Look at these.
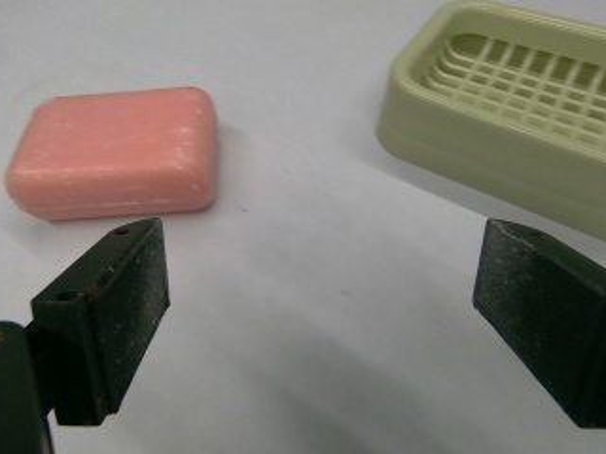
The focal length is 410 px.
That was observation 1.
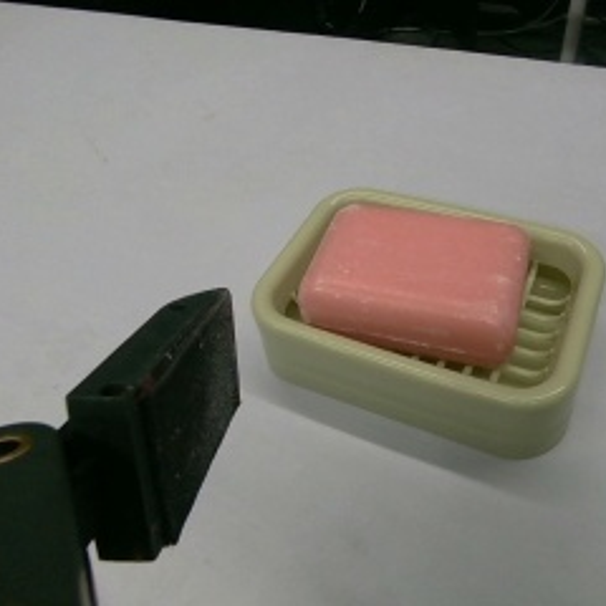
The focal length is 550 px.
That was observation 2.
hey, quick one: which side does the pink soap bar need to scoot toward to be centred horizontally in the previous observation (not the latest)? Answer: right
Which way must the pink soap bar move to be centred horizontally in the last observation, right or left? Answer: left
